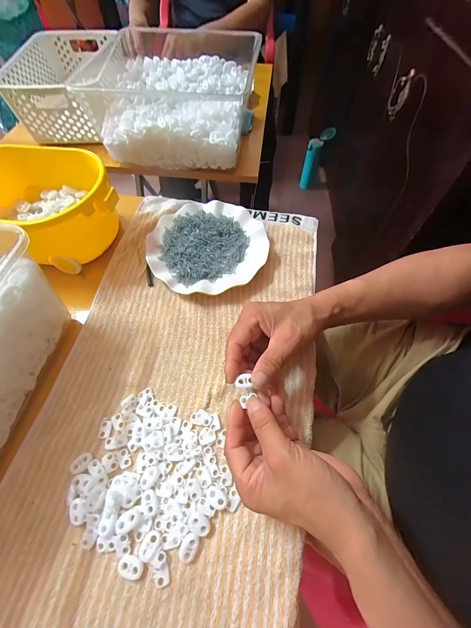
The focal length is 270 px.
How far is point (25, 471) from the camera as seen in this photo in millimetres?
280

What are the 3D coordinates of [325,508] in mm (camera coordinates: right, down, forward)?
(65, 142, 194)

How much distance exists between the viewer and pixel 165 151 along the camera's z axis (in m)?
0.51

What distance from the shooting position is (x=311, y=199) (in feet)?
4.49

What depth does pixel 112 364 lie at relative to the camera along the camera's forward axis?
0.34 meters

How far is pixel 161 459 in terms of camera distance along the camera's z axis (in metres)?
0.28

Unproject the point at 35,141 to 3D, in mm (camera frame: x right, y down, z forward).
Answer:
(-436, -376, 581)

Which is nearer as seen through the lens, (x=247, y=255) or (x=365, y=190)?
(x=247, y=255)

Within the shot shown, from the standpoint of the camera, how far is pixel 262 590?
233 mm

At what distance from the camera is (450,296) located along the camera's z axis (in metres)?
0.33

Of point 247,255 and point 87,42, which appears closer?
point 247,255

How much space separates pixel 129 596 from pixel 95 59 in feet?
3.35

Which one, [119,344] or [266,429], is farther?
[119,344]

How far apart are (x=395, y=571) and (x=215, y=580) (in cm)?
15.1

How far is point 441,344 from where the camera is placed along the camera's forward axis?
1.228 feet

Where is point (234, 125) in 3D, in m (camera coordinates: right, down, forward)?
(-0.003, -0.350, 0.494)

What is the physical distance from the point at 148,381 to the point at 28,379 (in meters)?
0.13

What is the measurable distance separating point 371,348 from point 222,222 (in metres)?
0.30

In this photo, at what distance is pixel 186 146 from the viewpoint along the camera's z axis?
0.50 metres

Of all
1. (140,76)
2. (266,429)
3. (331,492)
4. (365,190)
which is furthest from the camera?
(365,190)

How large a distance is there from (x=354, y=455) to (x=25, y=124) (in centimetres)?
84.8

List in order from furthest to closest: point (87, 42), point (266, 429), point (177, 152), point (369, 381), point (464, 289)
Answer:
point (87, 42)
point (177, 152)
point (369, 381)
point (464, 289)
point (266, 429)

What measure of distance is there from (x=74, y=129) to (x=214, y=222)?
16.25 inches
